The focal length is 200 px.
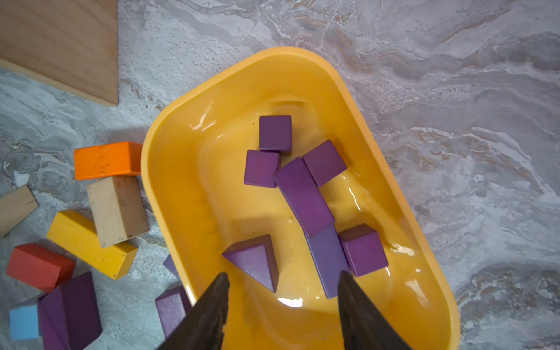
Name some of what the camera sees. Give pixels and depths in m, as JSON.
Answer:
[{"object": "bin", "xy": [182, 197], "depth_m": 0.174}]

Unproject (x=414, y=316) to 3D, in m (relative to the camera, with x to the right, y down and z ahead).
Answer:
(0.107, 0.108, 0.158)

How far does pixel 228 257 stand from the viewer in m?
0.175

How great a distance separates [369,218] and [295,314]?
0.116 m

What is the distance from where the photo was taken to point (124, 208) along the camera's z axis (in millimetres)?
193

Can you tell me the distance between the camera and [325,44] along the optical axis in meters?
0.208

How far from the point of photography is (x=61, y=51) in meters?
0.171

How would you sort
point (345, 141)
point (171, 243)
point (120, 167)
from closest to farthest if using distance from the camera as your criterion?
point (171, 243) < point (345, 141) < point (120, 167)

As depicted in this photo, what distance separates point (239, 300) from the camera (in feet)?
0.599

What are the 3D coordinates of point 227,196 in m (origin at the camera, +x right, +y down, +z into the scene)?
(-0.054, 0.024, 0.205)

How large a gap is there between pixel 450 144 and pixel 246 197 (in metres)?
0.208

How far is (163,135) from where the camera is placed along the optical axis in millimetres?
157

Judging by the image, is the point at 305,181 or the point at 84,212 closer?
the point at 305,181

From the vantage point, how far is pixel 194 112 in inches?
6.40

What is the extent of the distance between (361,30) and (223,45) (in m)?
0.148

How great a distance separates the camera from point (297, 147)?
20.2 cm

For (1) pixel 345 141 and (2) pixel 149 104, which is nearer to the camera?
(1) pixel 345 141

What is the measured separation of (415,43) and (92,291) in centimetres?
42.1
